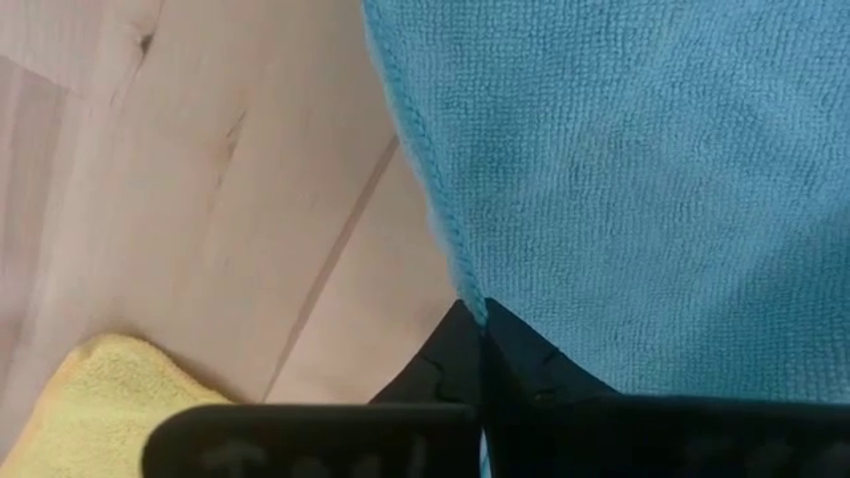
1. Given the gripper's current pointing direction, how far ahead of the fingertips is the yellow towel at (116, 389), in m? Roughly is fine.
0.04 metres from the fingertips.
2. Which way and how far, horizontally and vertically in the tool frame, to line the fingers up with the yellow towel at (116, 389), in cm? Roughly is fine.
The gripper should go 13 centimetres left and 5 centimetres down.
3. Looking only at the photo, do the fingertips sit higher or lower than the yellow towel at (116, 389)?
In the photo, the fingertips appear higher than the yellow towel at (116, 389).
